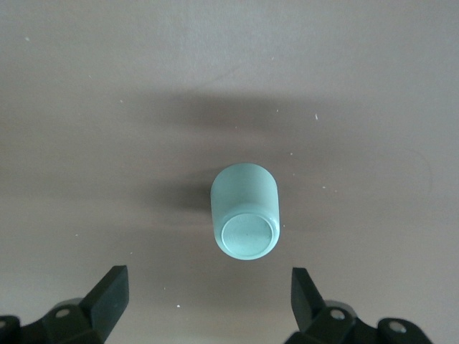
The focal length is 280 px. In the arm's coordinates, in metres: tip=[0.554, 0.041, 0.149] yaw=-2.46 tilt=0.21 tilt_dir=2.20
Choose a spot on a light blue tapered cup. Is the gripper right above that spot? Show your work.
Light blue tapered cup: at (244, 198)
Going straight down, the gripper lands at: (218, 212)
Offset right in the picture: about 0.022 m
Offset up in the picture: about 0.010 m
Picture right, in the arm's axes = (cos(yaw), sin(yaw)) = (cos(-2.46), sin(-2.46)) = (-0.777, -0.630)
Picture up, in the arm's axes = (-sin(yaw), cos(yaw)) = (0.630, -0.777)
Move = offset right * picture right + offset up * picture up = 0.022 * (-0.777, -0.630) + 0.010 * (0.630, -0.777) = (-0.011, -0.022) m
Goal = tip + move = (0.554, 0.041) + (-0.011, -0.022) = (0.543, 0.019) m
Length of the move = sqrt((-0.011)^2 + (-0.022)^2) = 0.025 m
Lined up (within 0.02 m)? 0.025 >= 0.02, so no
